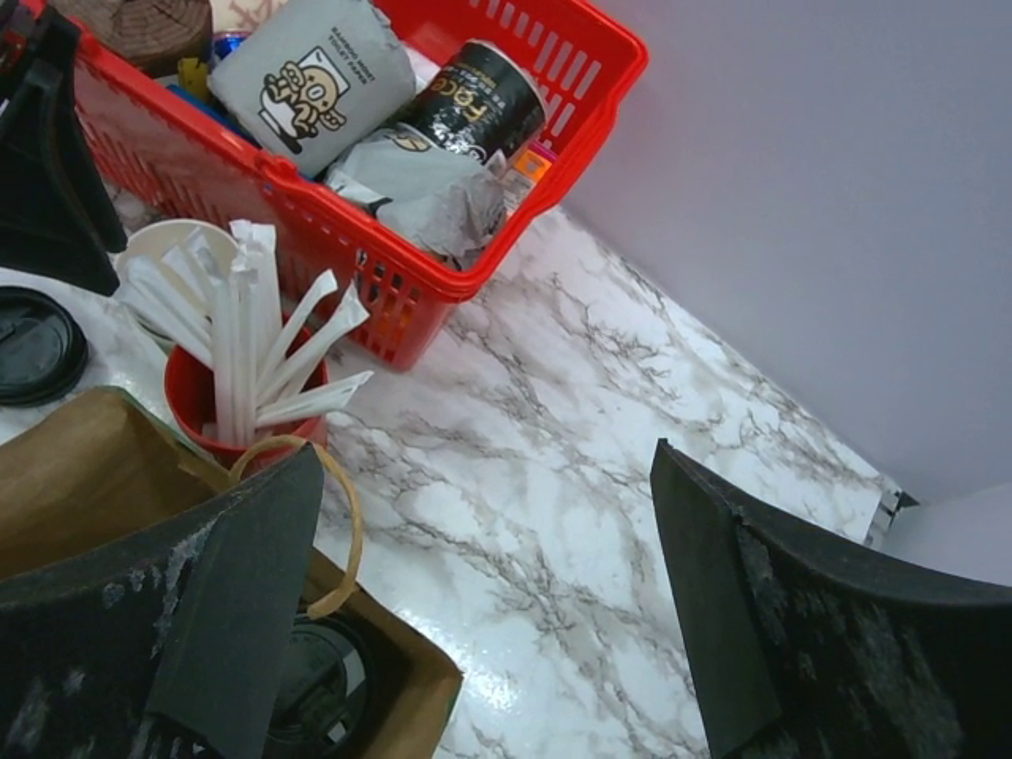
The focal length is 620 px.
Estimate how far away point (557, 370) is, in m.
0.67
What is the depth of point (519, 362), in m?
0.66
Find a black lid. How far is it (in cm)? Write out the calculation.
Position in the image: (43, 347)
Edges: (44, 296), (44, 402)
Span in the image = 402 − 296 = 106 px
True span ≈ 8.9 cm
Depth = focal length × true span ÷ span in the image = 620 × 8.9 ÷ 106 = 52.1 cm
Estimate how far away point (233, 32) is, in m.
0.53
